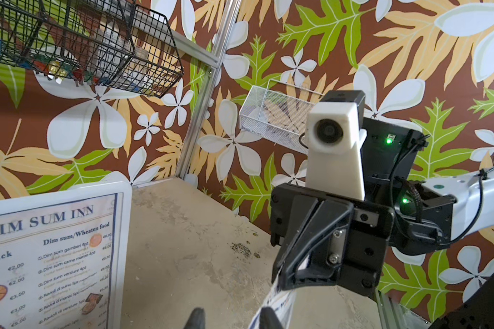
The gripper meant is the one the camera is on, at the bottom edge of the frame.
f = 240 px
Q1. gripper to the menu @ (1, 283): go left or go right?
A1. Left.

Q2. How far to go forward till I'm level with the menu @ (1, 283) (centimetres)?
A2. 6.8 cm.

